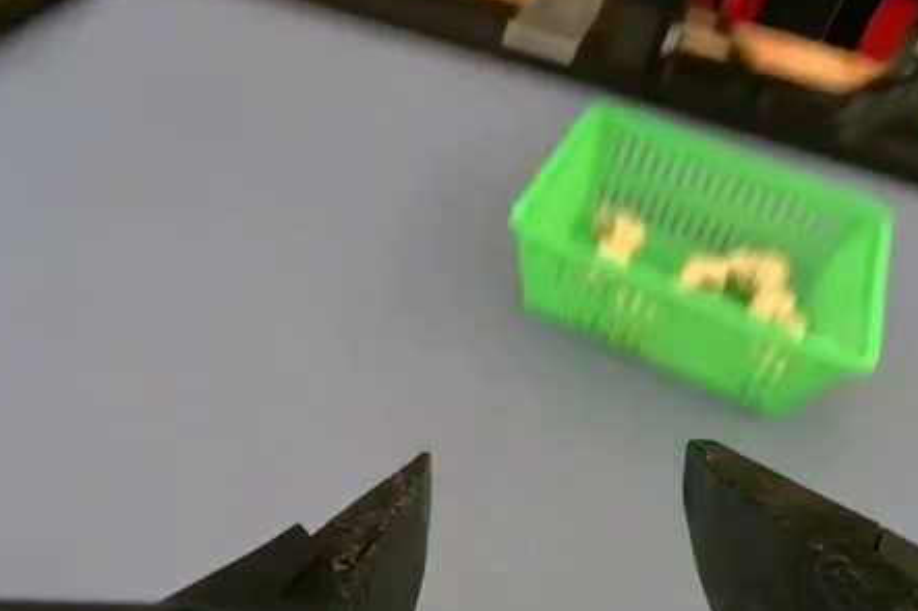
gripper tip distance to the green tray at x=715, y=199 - 27.6 cm
